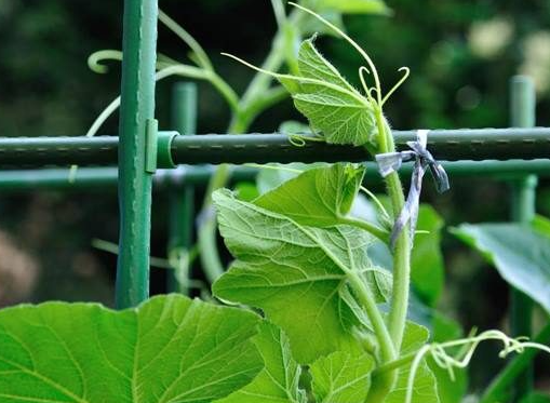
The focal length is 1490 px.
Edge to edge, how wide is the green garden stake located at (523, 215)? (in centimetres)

1.7 centimeters

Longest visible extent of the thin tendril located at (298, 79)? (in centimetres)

7.9 centimeters

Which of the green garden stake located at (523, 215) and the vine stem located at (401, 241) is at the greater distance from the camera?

the green garden stake

